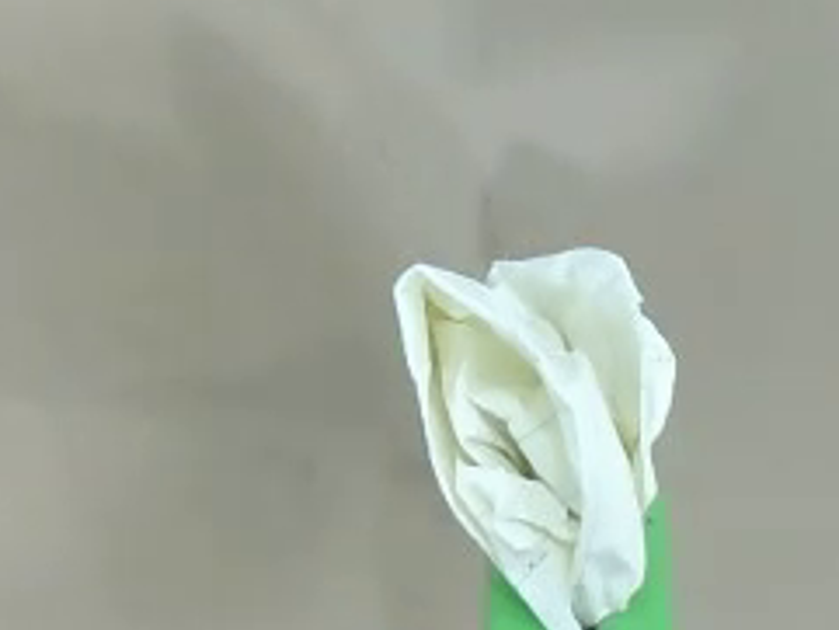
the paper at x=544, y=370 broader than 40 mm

Nope.

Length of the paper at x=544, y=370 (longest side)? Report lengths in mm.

37

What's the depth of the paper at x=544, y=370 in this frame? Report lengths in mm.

123

